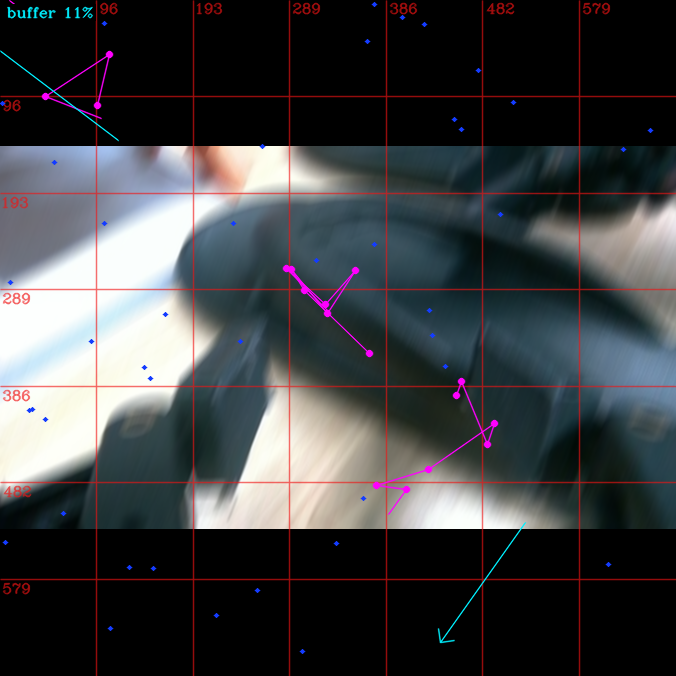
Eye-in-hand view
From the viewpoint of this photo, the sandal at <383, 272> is 18 cm away.
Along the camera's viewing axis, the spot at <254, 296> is 17 cm out.
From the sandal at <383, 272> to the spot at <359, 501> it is 11 cm.
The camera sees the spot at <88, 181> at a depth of 26 cm.
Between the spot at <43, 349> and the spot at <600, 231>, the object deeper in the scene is the spot at <600, 231>.
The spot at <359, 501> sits 13 cm from the camera.
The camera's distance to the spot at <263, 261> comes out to 16 cm.
